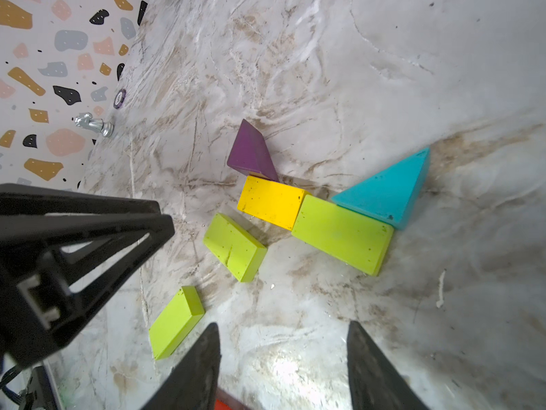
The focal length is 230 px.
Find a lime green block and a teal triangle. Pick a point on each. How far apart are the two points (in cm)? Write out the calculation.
Lime green block: pixel (353, 236), depth: about 14.1 cm
Teal triangle: pixel (382, 198), depth: about 12.3 cm
Offset in the image plane: about 2.4 cm
Depth offset = 14.1 - 12.3 = 1.8 cm
Straight-line distance = sqrt(offset in the image plane^2 + depth offset^2) = sqrt(2.4^2 + 1.8^2) = 3.0 cm
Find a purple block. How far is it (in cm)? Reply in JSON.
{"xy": [250, 161], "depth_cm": 18.1}
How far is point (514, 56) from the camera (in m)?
0.131
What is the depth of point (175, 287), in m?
0.240
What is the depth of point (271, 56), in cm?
24.3
